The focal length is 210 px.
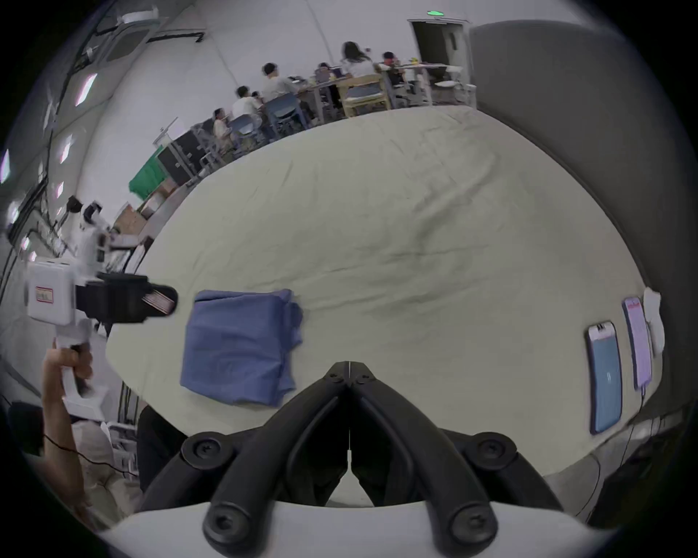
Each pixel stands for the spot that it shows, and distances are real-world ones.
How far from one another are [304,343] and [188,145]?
19.875 ft

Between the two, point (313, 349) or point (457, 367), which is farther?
point (313, 349)

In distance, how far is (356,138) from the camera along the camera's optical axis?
705 millimetres

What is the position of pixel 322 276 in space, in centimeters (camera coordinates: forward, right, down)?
(35.2, -4.5, -0.5)

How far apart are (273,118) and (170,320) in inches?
121.56

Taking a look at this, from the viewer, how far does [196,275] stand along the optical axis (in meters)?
0.487

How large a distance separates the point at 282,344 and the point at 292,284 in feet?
0.375

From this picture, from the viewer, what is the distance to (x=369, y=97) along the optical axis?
1.879m

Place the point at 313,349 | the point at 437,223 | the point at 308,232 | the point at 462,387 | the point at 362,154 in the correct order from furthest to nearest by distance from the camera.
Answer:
the point at 362,154 > the point at 308,232 > the point at 437,223 > the point at 313,349 > the point at 462,387

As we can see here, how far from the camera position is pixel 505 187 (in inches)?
13.94

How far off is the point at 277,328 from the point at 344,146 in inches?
27.40

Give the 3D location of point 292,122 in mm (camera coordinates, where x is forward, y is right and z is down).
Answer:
(2473, -850, -2359)

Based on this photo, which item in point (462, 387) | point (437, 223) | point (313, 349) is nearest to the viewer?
point (462, 387)

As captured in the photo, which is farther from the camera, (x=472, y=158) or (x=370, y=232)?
(x=472, y=158)

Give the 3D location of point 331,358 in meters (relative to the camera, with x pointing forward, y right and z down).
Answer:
(0.266, -0.023, 0.107)

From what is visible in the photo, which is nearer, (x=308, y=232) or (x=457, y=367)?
(x=457, y=367)

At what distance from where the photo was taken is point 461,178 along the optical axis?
40.5 cm

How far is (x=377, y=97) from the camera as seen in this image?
6.118 feet

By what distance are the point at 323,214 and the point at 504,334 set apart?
16.34 inches

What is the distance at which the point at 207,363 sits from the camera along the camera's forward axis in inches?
10.15

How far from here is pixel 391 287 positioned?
30.1cm

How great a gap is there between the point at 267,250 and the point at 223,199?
555 millimetres

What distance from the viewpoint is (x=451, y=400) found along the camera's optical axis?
0.640 feet
